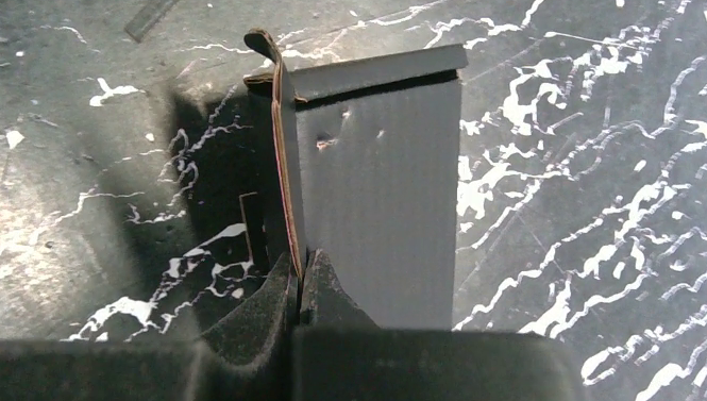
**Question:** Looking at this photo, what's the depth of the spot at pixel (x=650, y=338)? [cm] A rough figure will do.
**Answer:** 34

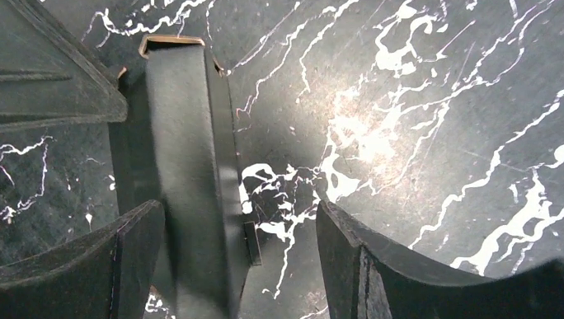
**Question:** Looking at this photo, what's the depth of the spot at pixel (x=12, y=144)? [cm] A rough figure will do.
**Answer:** 24

